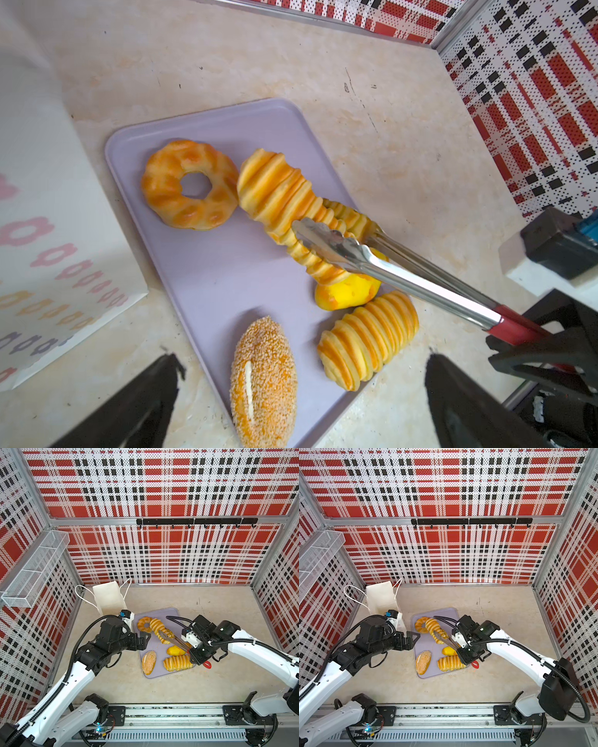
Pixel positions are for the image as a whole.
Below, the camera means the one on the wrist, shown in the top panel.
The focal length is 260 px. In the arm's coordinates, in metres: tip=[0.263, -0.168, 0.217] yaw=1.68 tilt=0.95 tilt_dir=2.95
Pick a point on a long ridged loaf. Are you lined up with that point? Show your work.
Long ridged loaf: pixel (278, 189)
Spot straight below the gripper: (221, 358)
Offset right in the image ≈ 0.019 m
Offset up in the image ≈ 0.130 m
Image right, in the arm's axes = (cos(yaw), sin(yaw)) = (cos(1.68), sin(1.68)) = (-0.109, 0.994)
Image up, in the arm's axes = (-sin(yaw), cos(yaw)) = (-0.994, -0.109)
Move = offset right × image right + offset up × image up = 0.019 × (-0.109, 0.994) + 0.130 × (-0.994, -0.109) = (-0.131, 0.005) m
Goal = tip + move = (0.263, -0.168) + (-0.131, 0.005) = (0.132, -0.163) m
Length of the move = √((-0.131)² + 0.005²) = 0.131 m
Lined up (within 0.02 m)? 0.131 ≥ 0.02, so no
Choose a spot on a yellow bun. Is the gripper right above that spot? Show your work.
Yellow bun: pixel (346, 291)
Spot straight below the gripper: (221, 358)
Offset right in the image ≈ 0.132 m
Offset up in the image ≈ 0.066 m
Image right, in the arm's axes = (cos(yaw), sin(yaw)) = (cos(1.68), sin(1.68)) = (-0.109, 0.994)
Image up, in the arm's axes = (-sin(yaw), cos(yaw)) = (-0.994, -0.109)
Move = offset right × image right + offset up × image up = 0.132 × (-0.109, 0.994) + 0.066 × (-0.994, -0.109) = (-0.080, 0.124) m
Goal = tip + move = (0.263, -0.168) + (-0.080, 0.124) = (0.183, -0.044) m
Length of the move = √((-0.080)² + 0.124²) = 0.148 m
Lined up (within 0.02 m)? 0.148 ≥ 0.02, so no
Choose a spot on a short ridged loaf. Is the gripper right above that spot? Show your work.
Short ridged loaf: pixel (366, 339)
Spot straight below the gripper: (221, 358)
Offset right in the image ≈ 0.149 m
Offset up in the image ≈ 0.016 m
Image right, in the arm's axes = (cos(yaw), sin(yaw)) = (cos(1.68), sin(1.68)) = (-0.109, 0.994)
Image up, in the arm's axes = (-sin(yaw), cos(yaw)) = (-0.994, -0.109)
Move = offset right × image right + offset up × image up = 0.149 × (-0.109, 0.994) + 0.016 × (-0.994, -0.109) = (-0.032, 0.146) m
Goal = tip + move = (0.263, -0.168) + (-0.032, 0.146) = (0.231, -0.022) m
Length of the move = √((-0.032)² + 0.146²) = 0.149 m
Lined up (within 0.02 m)? 0.149 ≥ 0.02, so no
